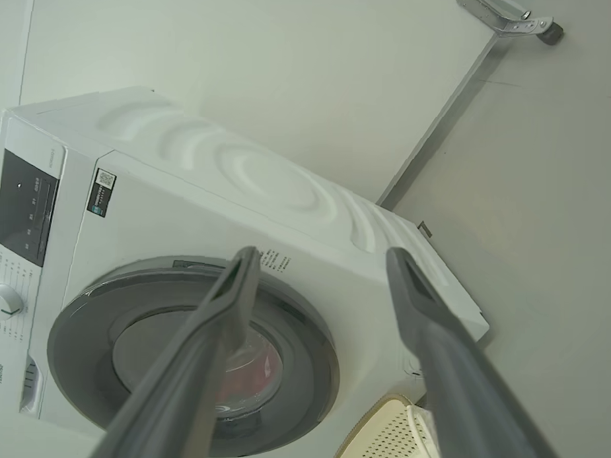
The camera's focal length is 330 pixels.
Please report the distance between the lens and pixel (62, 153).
39.7 cm
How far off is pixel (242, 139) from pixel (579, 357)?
81.0 cm
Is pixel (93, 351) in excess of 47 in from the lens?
nope
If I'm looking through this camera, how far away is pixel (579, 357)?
41.4 cm
